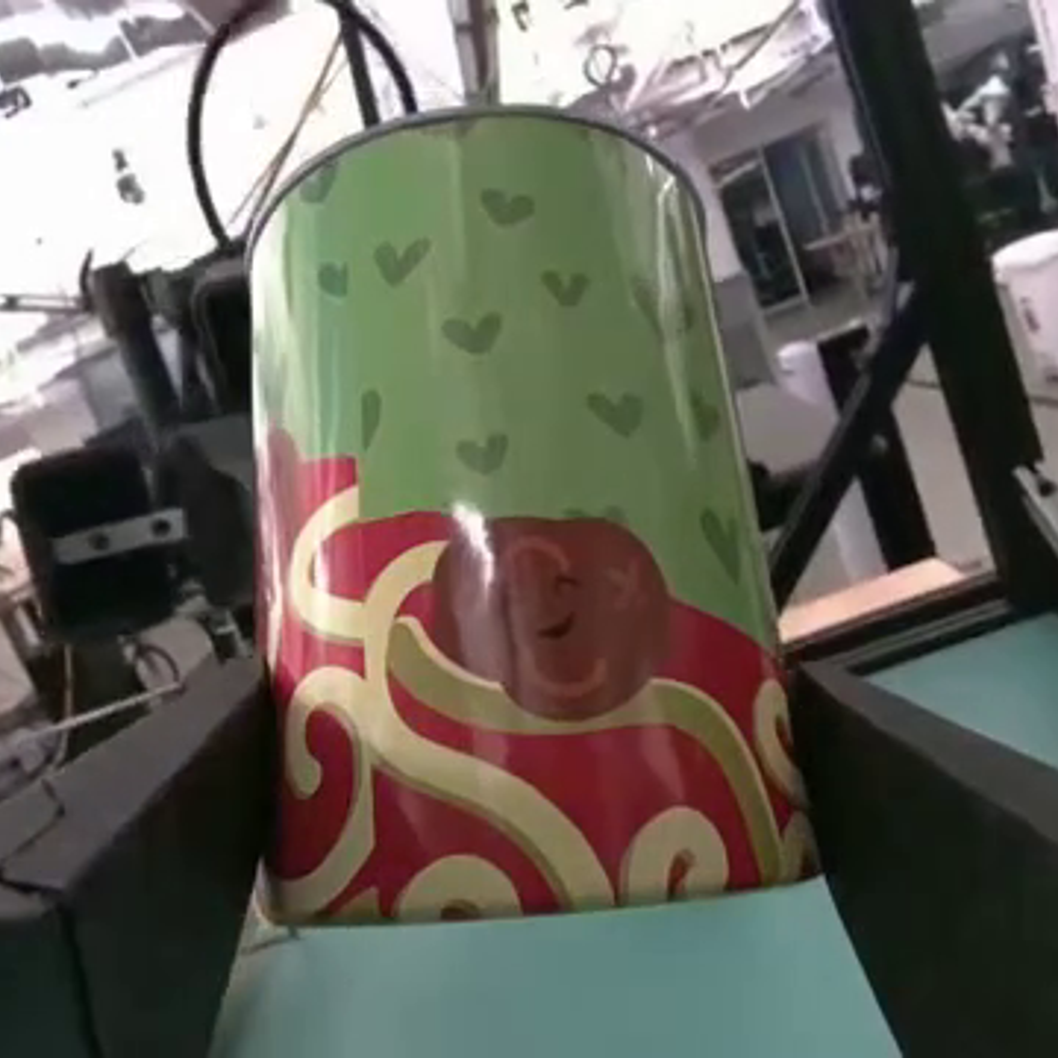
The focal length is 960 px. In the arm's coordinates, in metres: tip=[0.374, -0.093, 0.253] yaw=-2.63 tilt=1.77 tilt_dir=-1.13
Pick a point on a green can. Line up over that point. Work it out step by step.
Green can: pixel (515, 530)
Spot straight below the gripper: (537, 703)
Offset right in the image ≈ 0.005 m (measured in the arm's xy plane; from this camera angle, the point appears left of the landing spot)
Offset up in the image ≈ -0.016 m (measured in the arm's xy plane; from this camera angle, the point appears above the landing spot)
Image right, in the arm's axes = (cos(yaw), sin(yaw)) = (cos(-2.63), sin(-2.63)) = (-0.872, -0.490)
Image up, in the arm's axes = (-sin(yaw), cos(yaw)) = (0.490, -0.872)
Move = offset right × image right + offset up × image up = 0.005 × (-0.872, -0.490) + (-0.016) × (0.490, -0.872) = (-0.012, 0.012) m
New position = tip + move = (0.374, -0.093) + (-0.012, 0.012) = (0.362, -0.081) m
Distance to move = √((-0.012)² + 0.012²) = 0.017 m
Lined up already (within 0.02 m)? 0.017 < 0.02, so yes
